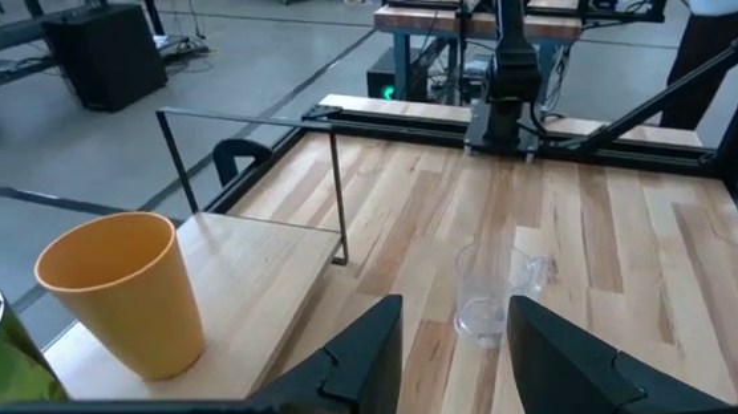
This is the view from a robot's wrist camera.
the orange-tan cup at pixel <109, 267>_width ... 0.082 m.
